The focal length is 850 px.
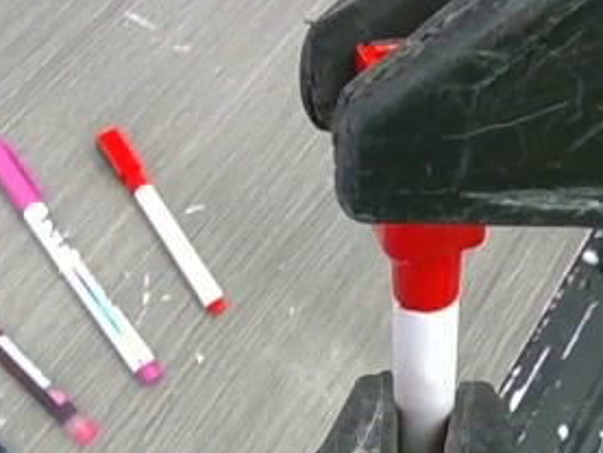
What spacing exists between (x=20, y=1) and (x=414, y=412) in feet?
1.345

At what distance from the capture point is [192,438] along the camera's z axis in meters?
0.386

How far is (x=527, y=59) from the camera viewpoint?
0.272ft

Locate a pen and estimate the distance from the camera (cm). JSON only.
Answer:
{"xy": [421, 345], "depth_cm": 11.6}

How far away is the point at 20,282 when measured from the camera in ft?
1.334

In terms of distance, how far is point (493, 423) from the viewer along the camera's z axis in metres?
0.114

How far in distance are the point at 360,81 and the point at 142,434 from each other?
319 mm

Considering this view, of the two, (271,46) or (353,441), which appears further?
(271,46)

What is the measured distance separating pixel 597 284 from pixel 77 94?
288mm

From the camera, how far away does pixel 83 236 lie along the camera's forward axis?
42.1cm

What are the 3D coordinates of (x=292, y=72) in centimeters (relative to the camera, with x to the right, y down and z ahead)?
(-0.3, -8.3, 47.8)

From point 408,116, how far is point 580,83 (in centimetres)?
1.8

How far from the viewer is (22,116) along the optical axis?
443 millimetres

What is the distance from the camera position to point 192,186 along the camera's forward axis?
44.0cm

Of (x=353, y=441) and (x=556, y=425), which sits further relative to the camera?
(x=556, y=425)

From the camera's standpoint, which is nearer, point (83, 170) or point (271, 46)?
point (83, 170)

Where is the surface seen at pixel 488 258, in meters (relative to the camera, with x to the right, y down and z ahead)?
(0.100, 0.017, 0.446)

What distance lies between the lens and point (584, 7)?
0.080m
